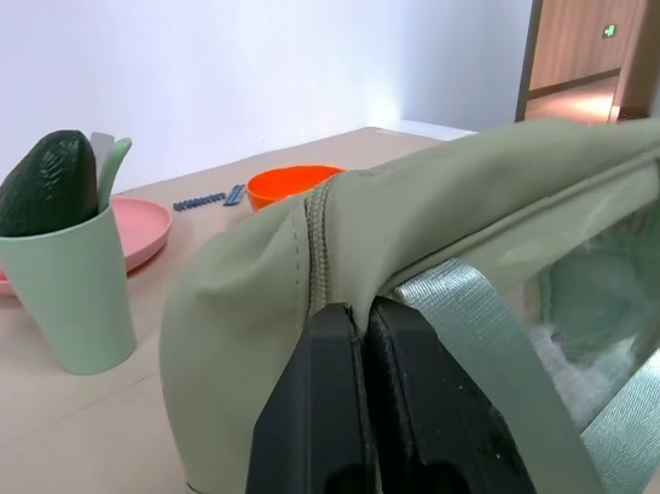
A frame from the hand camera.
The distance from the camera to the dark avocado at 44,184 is 26 centimeters.
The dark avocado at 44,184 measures 5 centimeters across.
